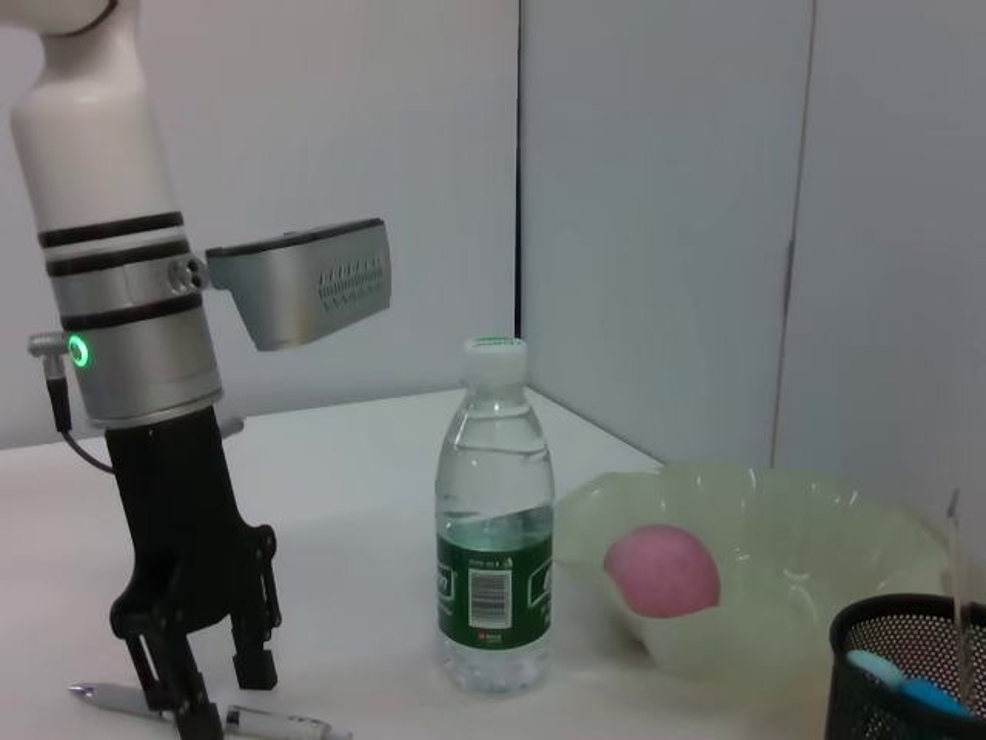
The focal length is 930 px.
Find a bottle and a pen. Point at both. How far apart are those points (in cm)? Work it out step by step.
Bottle: at (495, 484), depth ≈ 44.5 cm
Pen: at (128, 697), depth ≈ 46.8 cm
Gap in the image plane ≈ 21.2 cm
Depth gap = 46.8 - 44.5 = 2.3 cm
Distance = √(gap in the image plane² + depth gap²) = √(21.2² + 2.3²) = 21.3 cm
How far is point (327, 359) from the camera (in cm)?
94.2
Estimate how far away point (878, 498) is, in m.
0.576
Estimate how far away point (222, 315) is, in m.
0.891
